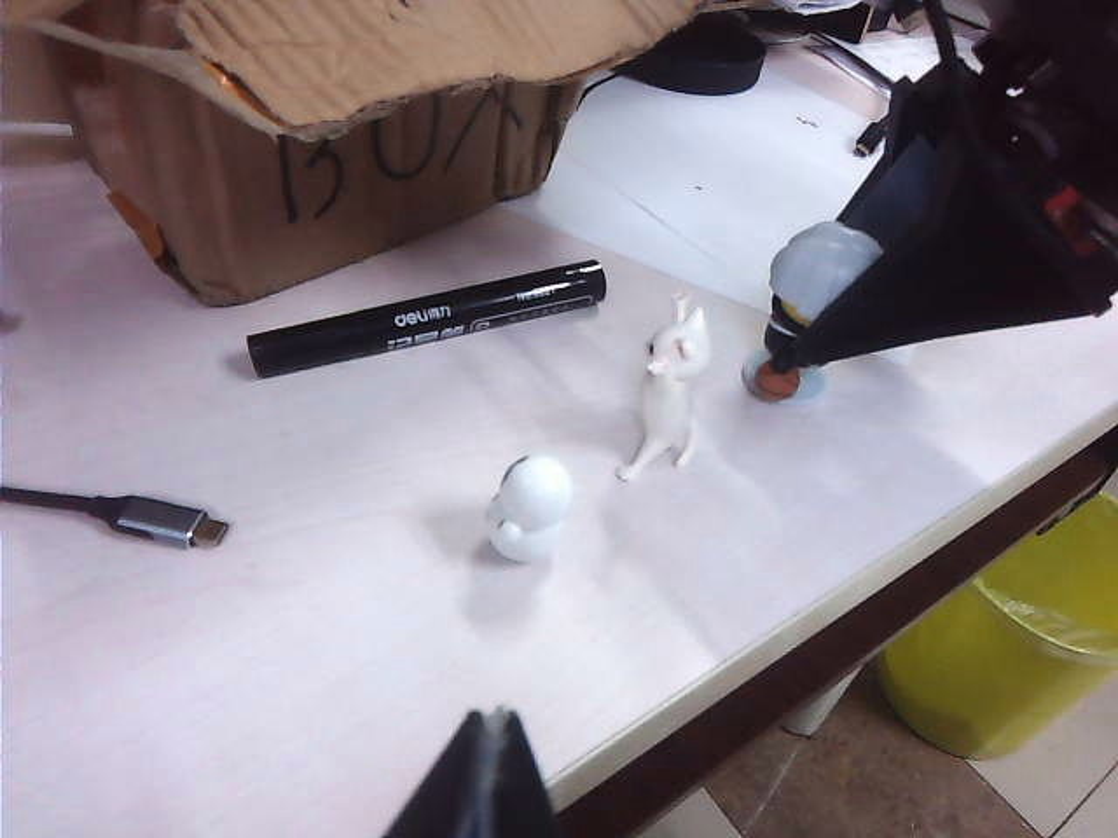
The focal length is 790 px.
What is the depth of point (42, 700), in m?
0.191
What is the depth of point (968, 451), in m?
0.290
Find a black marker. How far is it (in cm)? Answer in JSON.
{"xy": [428, 318], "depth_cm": 29.7}
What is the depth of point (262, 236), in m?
0.287
